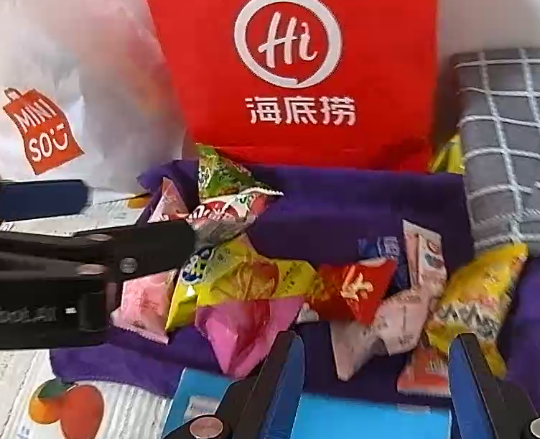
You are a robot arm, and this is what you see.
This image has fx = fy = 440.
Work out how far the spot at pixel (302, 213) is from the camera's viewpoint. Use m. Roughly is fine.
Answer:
0.39
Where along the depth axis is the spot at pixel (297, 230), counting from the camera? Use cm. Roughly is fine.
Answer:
38
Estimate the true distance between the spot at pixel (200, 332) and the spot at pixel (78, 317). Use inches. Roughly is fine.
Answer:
9
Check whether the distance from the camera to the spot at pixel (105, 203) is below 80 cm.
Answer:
yep
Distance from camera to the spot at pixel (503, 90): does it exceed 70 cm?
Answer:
nope
